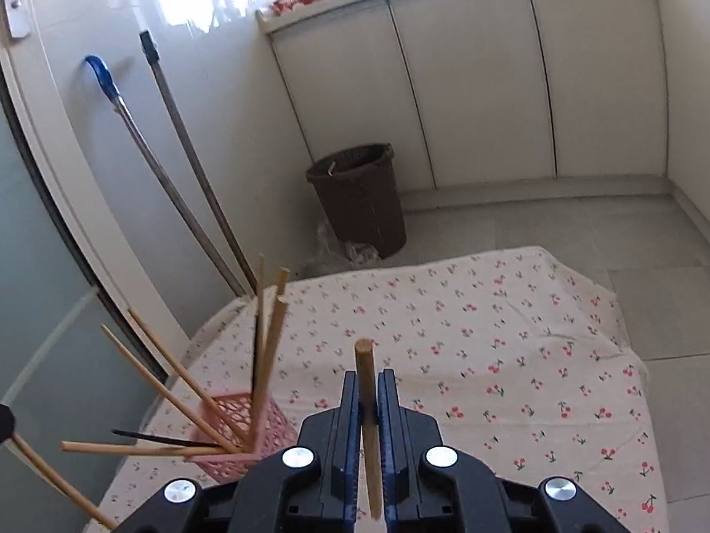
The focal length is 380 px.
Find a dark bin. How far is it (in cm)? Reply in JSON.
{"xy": [353, 182], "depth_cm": 97.0}
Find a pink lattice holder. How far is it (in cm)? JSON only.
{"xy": [275, 435], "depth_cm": 31.5}
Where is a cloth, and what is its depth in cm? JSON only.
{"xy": [507, 346], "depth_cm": 40.1}
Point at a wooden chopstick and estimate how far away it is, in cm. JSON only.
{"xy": [148, 377], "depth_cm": 28.6}
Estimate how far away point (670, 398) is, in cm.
51.0
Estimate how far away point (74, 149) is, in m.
0.386
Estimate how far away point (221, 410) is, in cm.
32.9
